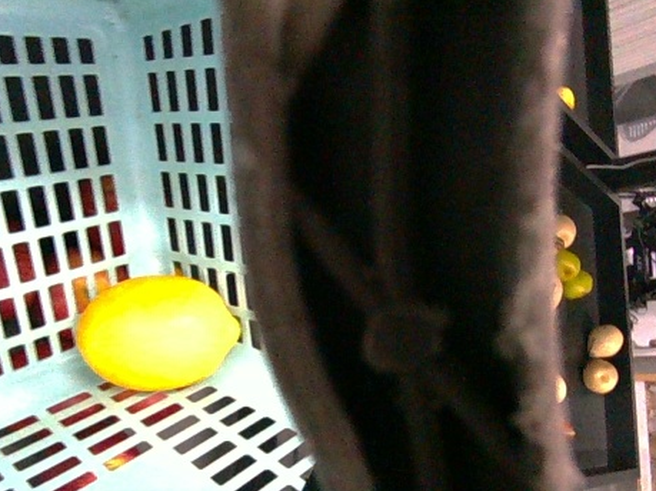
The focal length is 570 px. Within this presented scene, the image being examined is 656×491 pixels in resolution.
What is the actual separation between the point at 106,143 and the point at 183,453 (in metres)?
0.169

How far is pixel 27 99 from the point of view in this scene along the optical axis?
11.13 inches

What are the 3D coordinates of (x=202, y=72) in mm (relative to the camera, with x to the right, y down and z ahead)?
(-66, -90, 304)

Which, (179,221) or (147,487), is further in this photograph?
(179,221)

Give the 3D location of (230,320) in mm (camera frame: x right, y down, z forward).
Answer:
(-55, 43, 323)

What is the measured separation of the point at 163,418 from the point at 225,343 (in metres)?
0.056

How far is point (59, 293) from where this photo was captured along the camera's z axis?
0.308m

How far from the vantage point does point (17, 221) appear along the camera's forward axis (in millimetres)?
290

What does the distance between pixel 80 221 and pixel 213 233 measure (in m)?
0.071

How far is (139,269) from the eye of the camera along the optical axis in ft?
1.095

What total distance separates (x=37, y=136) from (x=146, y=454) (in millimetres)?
166

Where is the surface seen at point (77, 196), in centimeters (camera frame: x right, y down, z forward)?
(-13.3, -2.6, 30.5)

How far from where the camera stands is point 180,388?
0.986 ft

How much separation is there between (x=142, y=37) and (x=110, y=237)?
4.24 inches

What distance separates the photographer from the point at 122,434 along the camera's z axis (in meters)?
0.185

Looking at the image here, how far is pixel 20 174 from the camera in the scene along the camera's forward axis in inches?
11.24

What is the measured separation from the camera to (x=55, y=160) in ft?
0.973

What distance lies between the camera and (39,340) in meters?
0.303

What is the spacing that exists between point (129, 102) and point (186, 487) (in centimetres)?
20.1
